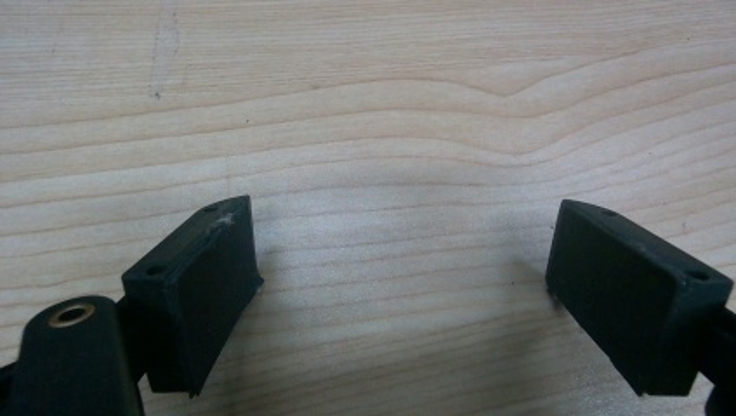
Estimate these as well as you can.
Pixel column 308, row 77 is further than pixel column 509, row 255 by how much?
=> 0.029 meters
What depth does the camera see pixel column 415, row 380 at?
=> 0.093 meters
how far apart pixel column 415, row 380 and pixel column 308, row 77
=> 0.105 meters
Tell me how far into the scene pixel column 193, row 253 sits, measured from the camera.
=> 0.065 meters
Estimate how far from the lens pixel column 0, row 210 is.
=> 0.113 meters
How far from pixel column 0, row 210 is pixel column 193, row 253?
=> 0.095 meters
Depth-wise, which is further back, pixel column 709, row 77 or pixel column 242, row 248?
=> Pixel column 709, row 77
